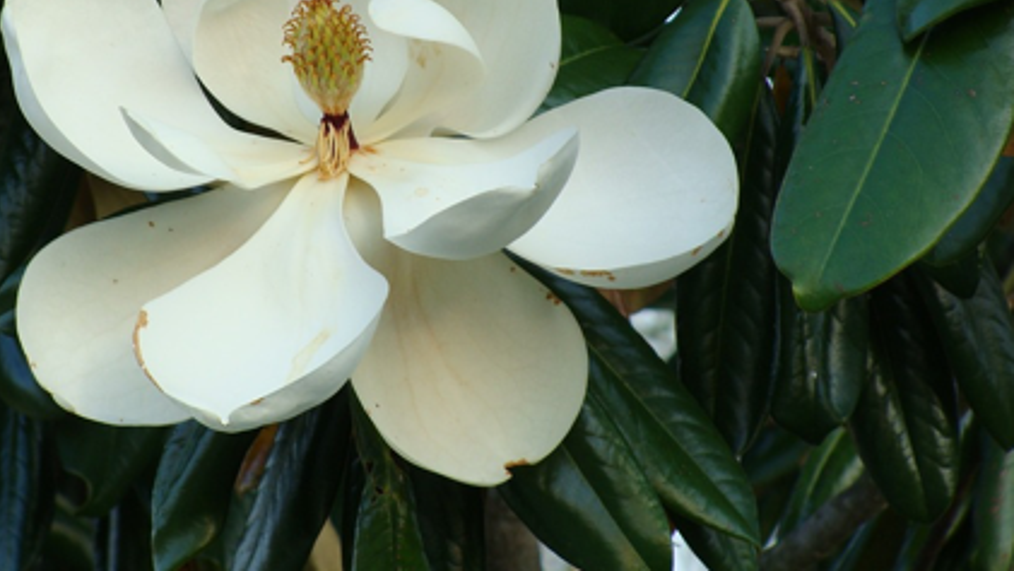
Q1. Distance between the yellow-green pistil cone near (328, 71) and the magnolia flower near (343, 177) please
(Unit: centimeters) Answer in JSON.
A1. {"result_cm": 3.1}

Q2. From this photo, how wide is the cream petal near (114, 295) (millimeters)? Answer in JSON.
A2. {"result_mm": 76}

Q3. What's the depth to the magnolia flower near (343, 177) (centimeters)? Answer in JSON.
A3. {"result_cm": 67.4}

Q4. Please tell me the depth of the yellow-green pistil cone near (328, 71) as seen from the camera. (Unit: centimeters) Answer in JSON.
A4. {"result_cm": 67.3}

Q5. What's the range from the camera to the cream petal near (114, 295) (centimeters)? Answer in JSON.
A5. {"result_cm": 65.4}

